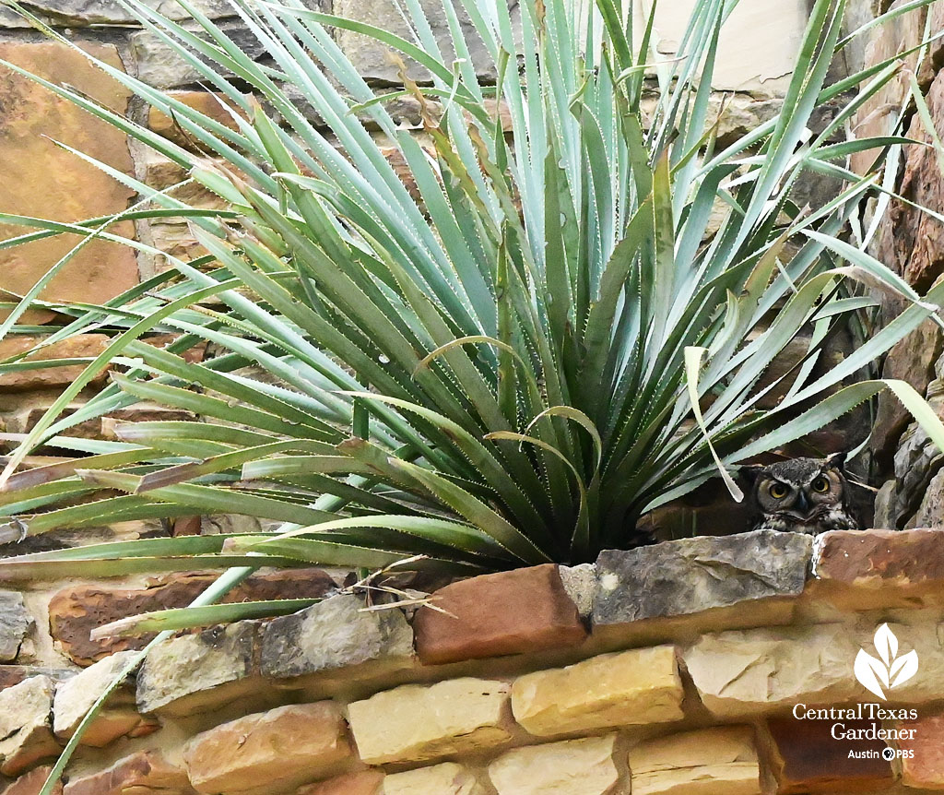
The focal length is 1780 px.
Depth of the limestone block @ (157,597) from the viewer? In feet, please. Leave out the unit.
10.2
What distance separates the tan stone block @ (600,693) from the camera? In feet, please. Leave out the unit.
7.6
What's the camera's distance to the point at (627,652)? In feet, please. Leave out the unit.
7.7
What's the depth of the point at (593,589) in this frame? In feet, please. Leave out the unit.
7.8
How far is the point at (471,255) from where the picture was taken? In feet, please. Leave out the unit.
8.5
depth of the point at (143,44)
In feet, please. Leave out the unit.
12.5
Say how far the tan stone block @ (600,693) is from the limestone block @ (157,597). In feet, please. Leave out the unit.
3.5
